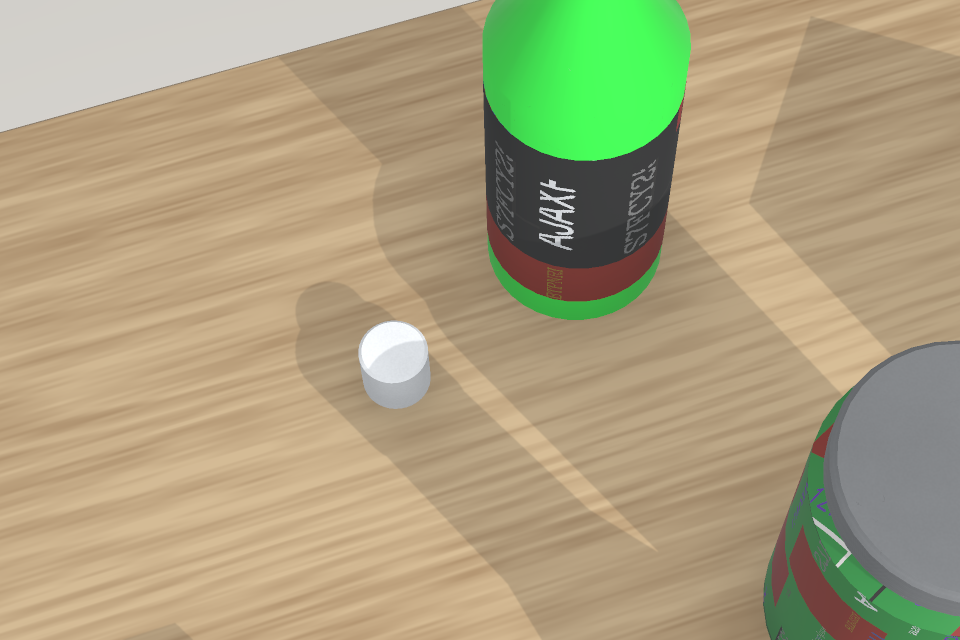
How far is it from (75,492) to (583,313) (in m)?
0.196

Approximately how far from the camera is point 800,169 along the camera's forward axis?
0.710 m

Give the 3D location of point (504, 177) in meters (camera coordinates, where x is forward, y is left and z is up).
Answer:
(0.615, -0.008, 0.048)

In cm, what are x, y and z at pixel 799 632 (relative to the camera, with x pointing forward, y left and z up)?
(58.0, -10.2, -10.0)

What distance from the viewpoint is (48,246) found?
0.700 m

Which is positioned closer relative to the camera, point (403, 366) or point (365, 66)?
point (403, 366)

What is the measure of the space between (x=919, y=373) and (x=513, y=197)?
0.528 ft

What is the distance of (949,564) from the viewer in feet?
1.631

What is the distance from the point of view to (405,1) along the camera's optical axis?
1917 millimetres

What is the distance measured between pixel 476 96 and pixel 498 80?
15.7cm

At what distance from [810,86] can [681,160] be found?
2.49 inches

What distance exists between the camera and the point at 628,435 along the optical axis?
66.0cm

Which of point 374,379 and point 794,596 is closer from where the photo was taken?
point 794,596

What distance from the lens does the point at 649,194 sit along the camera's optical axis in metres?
0.617

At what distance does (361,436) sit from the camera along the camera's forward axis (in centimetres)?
66.2

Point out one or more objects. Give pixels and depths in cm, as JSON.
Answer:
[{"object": "cylinder", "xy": [394, 364], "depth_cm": 64.7}]

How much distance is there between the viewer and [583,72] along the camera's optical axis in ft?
1.816

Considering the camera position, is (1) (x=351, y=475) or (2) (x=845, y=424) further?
(1) (x=351, y=475)
